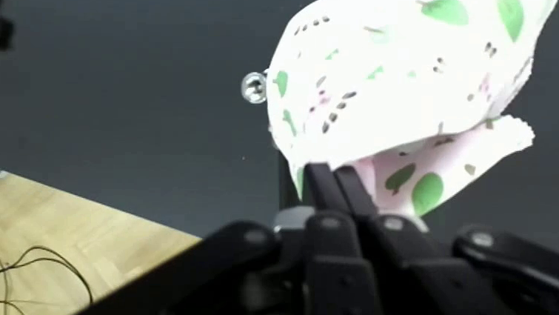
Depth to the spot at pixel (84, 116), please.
66.1 cm from the camera.

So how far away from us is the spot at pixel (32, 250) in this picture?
The spot at pixel (32, 250) sits about 197.3 cm away.

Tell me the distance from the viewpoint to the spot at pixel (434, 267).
About 10.7 cm.

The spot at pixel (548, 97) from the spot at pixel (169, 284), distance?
About 46.4 cm, straight-line.

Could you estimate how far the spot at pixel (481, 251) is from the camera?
Roughly 12.1 cm from the viewpoint.

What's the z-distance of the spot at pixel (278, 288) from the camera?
12.4 cm from the camera.

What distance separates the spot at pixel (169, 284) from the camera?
10.2 cm.

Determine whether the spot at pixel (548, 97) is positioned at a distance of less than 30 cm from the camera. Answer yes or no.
no

